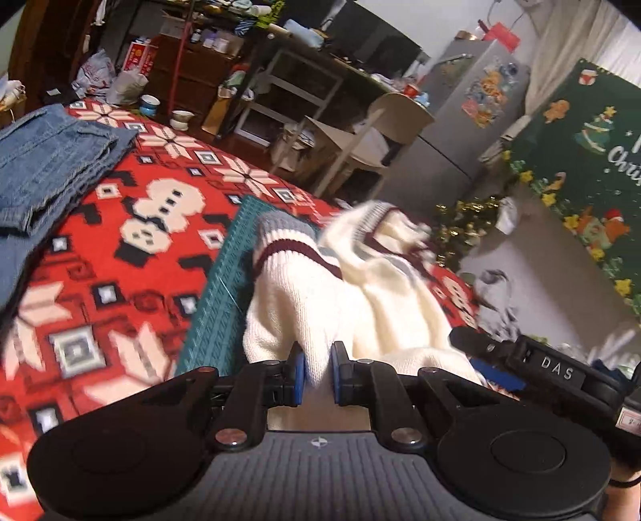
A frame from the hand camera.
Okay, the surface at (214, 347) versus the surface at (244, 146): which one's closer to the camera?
surface at (214, 347)

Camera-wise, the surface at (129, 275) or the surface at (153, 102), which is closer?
surface at (129, 275)

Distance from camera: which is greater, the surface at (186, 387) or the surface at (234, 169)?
surface at (234, 169)

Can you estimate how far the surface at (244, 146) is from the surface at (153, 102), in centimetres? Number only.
64.2

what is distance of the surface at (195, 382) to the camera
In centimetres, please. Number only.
8.4

